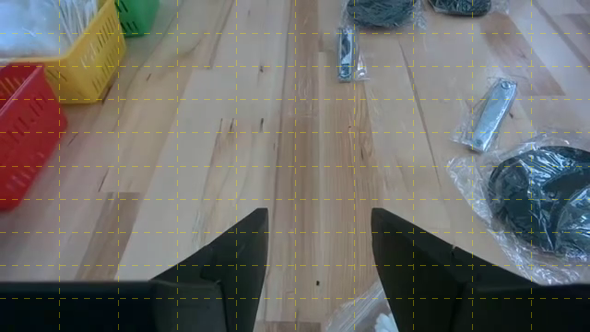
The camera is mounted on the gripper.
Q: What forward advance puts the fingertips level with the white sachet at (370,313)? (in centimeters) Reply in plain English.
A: 3.5 cm forward.
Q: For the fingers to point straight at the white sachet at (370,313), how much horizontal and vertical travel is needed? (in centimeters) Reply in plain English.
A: Jog 3.2 cm right and 8.1 cm down.
